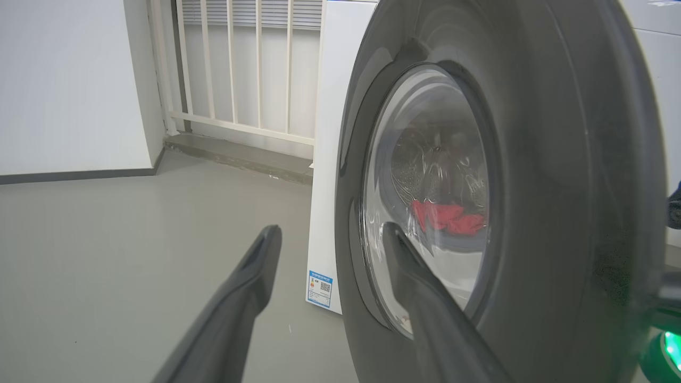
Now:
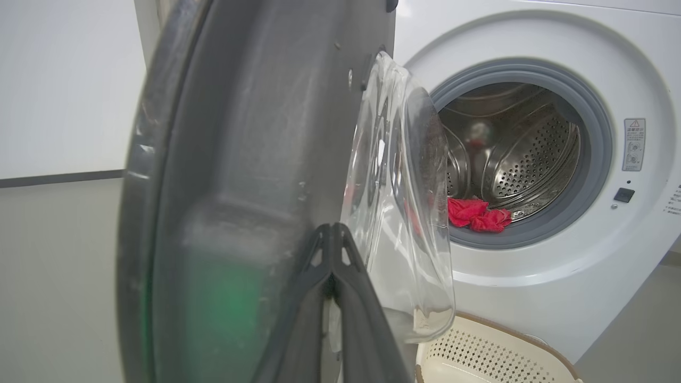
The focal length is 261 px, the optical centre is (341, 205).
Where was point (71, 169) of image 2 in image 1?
[52, 169]
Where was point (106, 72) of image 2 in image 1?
[92, 71]
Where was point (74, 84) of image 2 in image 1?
[59, 83]
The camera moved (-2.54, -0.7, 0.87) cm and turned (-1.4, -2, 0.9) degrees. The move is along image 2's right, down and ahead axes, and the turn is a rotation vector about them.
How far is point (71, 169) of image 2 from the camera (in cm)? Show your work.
Match in image 1: (52, 169)
Lens distortion: too large to triangulate
Depth by eye ≈ 135.9 cm
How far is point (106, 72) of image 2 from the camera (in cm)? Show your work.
Match in image 1: (92, 71)
Lens distortion: too large to triangulate
Depth by eye ≈ 122.8 cm
